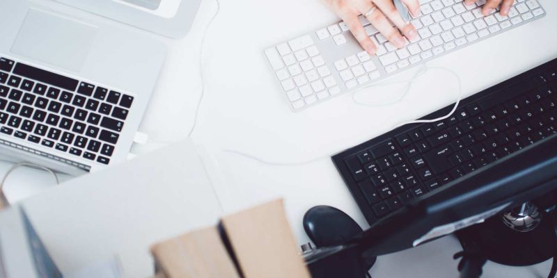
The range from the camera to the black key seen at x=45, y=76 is 1019 mm.
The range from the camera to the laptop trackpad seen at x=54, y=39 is 1045 mm.
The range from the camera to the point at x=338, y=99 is 1136 mm.
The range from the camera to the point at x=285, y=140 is 1105 mm.
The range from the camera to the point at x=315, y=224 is 1050 mm.
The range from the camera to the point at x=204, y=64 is 1119 mm.
